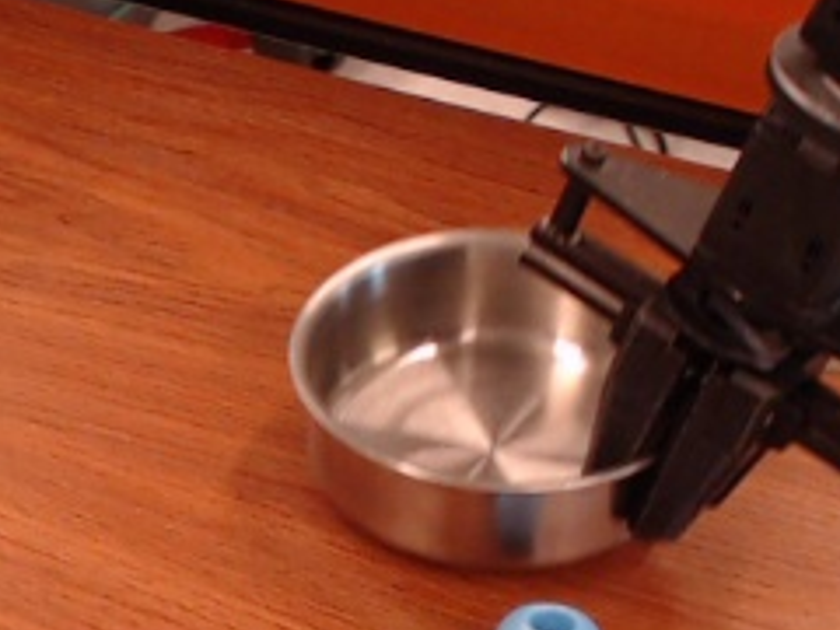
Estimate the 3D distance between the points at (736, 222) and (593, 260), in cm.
4.0
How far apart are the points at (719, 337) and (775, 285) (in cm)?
2.4
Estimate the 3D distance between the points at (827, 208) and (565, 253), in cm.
6.6
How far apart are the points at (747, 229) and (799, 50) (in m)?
0.037
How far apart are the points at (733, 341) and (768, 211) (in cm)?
3.6
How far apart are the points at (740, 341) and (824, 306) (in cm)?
2.5
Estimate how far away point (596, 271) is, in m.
0.460
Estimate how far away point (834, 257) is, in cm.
41.5
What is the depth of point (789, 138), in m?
0.410
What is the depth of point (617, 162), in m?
0.451
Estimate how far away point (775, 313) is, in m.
0.428
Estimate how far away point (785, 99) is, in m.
0.400
